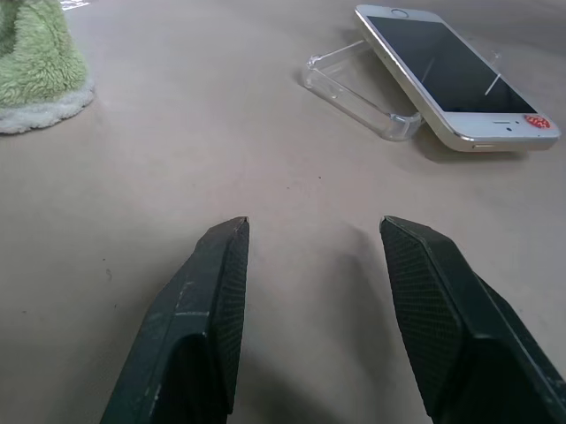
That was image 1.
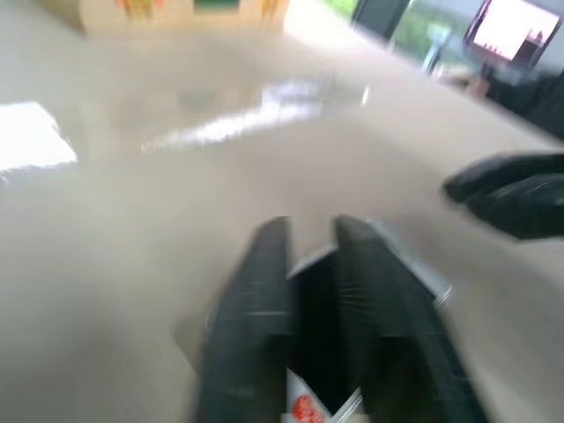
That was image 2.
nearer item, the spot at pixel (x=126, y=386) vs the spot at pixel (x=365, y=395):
the spot at pixel (x=365, y=395)
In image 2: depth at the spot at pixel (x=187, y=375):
4.6 inches
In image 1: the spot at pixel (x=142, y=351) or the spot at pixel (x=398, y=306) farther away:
the spot at pixel (x=398, y=306)
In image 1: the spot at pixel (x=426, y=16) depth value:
8.3 inches
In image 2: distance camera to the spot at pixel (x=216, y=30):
14.5 inches
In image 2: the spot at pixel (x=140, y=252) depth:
5.8 inches
